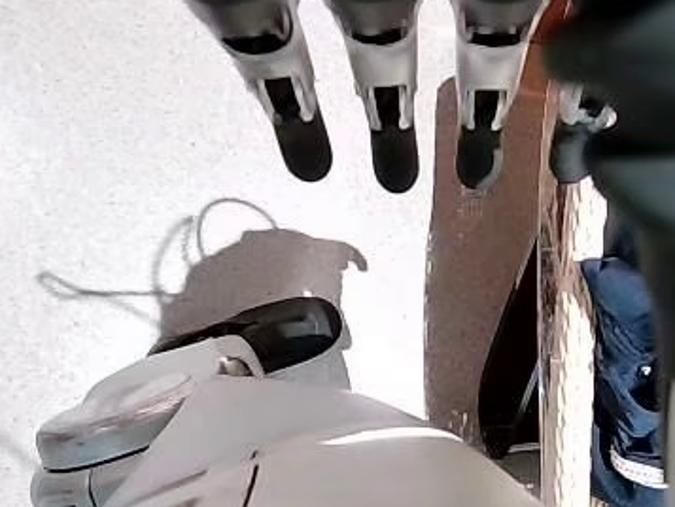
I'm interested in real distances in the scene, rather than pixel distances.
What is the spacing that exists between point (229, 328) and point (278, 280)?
9.5cm

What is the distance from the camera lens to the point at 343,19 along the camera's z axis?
0.477 feet

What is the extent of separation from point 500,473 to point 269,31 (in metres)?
0.102

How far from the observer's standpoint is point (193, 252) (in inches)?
23.24

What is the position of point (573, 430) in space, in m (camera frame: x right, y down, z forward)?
(0.131, 0.097, 0.306)

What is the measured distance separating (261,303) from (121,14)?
0.924 ft

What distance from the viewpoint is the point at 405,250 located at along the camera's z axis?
596 mm

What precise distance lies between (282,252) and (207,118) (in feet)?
0.455

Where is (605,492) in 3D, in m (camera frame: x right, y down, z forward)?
(0.159, 0.141, 0.322)

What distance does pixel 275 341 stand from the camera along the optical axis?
496 mm

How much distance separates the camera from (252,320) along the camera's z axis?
509 millimetres

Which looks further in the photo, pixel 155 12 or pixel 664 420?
pixel 155 12

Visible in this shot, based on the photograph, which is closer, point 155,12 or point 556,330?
point 556,330

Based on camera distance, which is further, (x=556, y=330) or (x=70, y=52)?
(x=70, y=52)

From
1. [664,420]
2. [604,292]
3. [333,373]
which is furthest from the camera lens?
[333,373]

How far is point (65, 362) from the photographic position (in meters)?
0.585

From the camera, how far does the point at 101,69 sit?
58.9 cm

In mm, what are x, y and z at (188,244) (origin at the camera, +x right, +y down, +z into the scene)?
(-140, -5, 590)

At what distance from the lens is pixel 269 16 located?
0.409 ft

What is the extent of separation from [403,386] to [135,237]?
0.972ft

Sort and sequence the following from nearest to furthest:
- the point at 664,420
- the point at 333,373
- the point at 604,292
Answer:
the point at 664,420, the point at 604,292, the point at 333,373

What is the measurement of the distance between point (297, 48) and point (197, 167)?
1.526 feet

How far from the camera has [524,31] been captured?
0.451 feet
